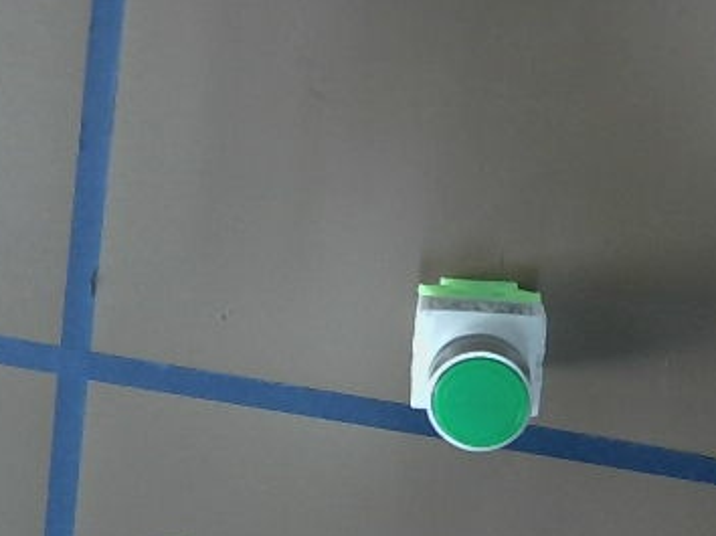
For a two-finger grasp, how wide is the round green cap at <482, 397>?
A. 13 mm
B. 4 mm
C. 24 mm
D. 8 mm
C.
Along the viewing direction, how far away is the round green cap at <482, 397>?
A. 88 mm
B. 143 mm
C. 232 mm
C.
